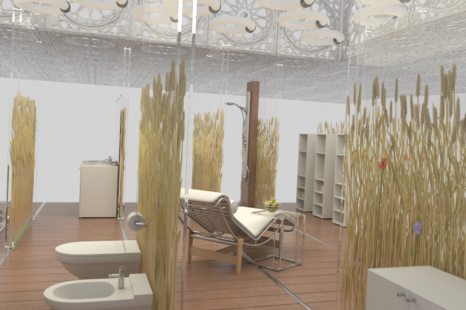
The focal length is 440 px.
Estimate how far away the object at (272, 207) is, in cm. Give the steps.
Opposite edges: (264, 206), (279, 206)
Actual size ≈ 16.0 cm
Size in pixels = 279 - 264 = 15 px
Distance from the camera = focal length × actual size / size in pixels = 440 × 16.0 / 15 = 469.3 cm
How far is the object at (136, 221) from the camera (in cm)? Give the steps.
Opposite edges: (130, 213), (140, 230)
Actual size ≈ 14.1 cm
Size in pixels = √((140 - 130)² + (230 - 213)²) = 20 px
Distance from the camera = focal length × actual size / size in pixels = 440 × 14.1 / 20 = 310.2 cm
